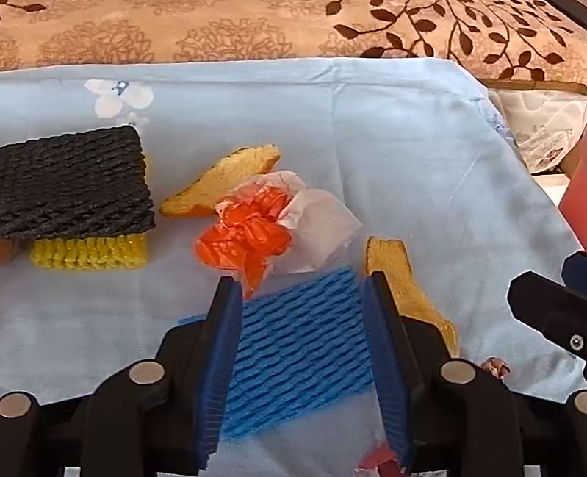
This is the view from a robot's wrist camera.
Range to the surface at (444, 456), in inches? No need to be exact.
3

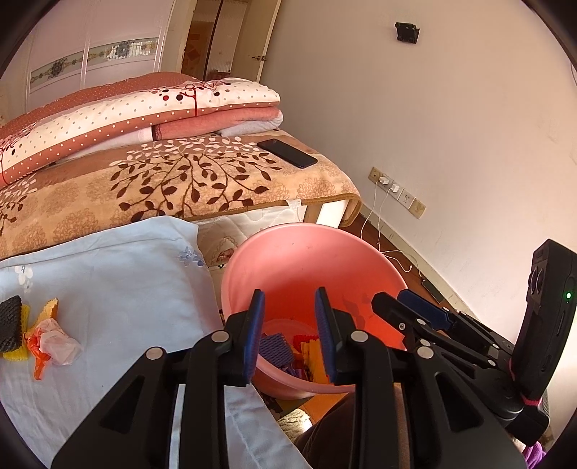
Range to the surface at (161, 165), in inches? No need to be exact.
15

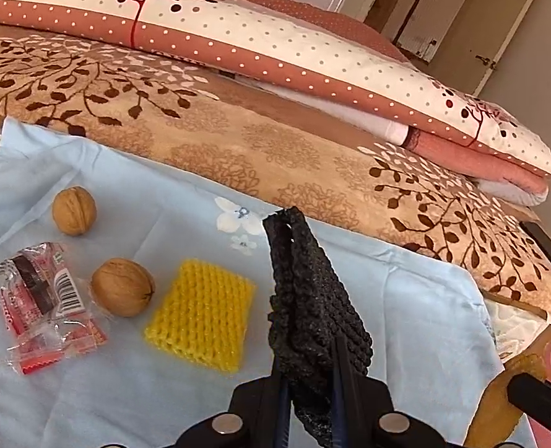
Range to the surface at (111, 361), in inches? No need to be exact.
7

